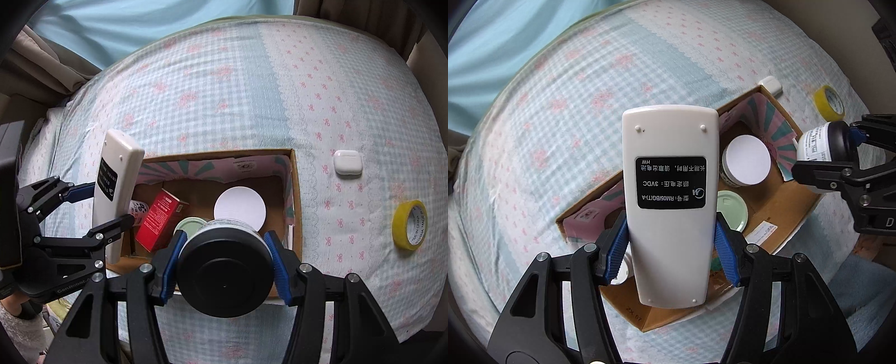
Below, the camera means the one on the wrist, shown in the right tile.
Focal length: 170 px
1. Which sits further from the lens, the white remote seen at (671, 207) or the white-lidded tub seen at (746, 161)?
That would be the white-lidded tub.
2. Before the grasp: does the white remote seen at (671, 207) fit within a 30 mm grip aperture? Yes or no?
No
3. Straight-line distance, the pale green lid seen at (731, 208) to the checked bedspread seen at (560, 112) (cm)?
That's roughly 36.0 cm.
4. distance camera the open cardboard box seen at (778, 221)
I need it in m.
Maybe 0.184 m.
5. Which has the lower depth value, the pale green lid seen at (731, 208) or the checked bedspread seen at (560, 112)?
The closer one is the pale green lid.
